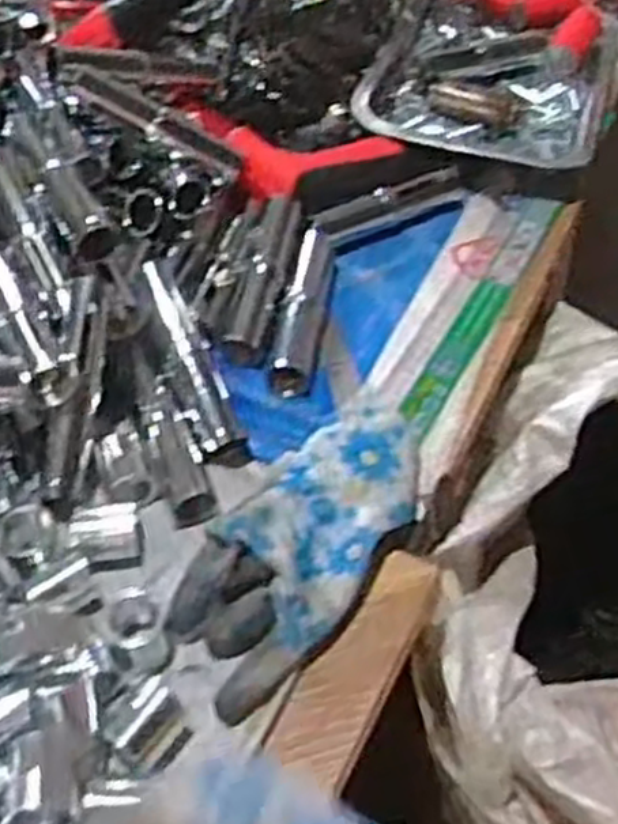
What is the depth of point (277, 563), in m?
0.510
